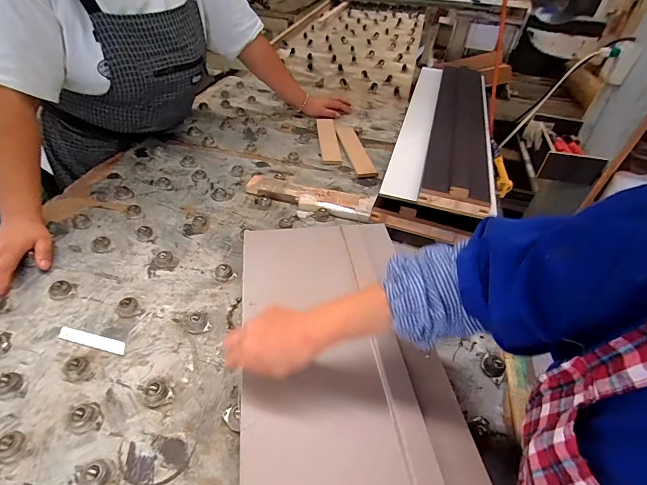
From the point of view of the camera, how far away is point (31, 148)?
0.63 metres

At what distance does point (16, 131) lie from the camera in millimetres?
614

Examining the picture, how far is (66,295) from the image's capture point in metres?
0.54

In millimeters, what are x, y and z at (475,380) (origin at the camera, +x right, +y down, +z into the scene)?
(210, 191, 476)

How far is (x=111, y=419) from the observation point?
41.7 centimetres

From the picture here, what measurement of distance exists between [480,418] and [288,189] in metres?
0.53

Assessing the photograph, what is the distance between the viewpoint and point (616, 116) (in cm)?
86.7

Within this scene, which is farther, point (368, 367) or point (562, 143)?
point (562, 143)

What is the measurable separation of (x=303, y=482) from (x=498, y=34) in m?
2.67

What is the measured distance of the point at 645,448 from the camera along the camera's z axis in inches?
7.44

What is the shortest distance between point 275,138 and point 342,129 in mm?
198

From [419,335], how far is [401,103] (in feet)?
3.31

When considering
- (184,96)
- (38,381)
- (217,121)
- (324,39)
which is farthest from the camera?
(324,39)

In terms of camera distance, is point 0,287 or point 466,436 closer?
point 466,436

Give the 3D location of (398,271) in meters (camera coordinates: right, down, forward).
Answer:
(0.080, 0.031, 0.370)

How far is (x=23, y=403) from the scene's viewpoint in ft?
1.39

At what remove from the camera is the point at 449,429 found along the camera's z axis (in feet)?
1.28

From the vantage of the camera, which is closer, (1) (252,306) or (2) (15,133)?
(1) (252,306)

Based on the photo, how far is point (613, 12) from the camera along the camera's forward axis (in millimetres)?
1821

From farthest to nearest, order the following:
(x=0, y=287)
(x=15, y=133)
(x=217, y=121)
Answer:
(x=217, y=121) → (x=15, y=133) → (x=0, y=287)

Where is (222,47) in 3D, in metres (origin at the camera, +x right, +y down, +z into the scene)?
(-0.264, -0.509, 0.900)

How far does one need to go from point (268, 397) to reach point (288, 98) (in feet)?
2.96

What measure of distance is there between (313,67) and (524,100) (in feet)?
4.74
